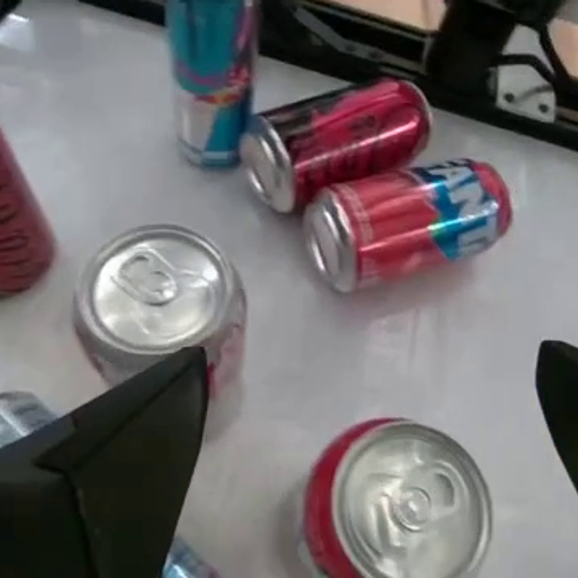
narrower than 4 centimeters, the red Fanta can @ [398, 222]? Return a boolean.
false

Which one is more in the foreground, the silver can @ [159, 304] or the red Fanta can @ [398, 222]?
The silver can @ [159, 304] and the red Fanta can @ [398, 222] differ in depth, and the closer of them is the silver can.

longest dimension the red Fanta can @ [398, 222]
Physically, the red Fanta can @ [398, 222] is about 12.6 centimeters in length.

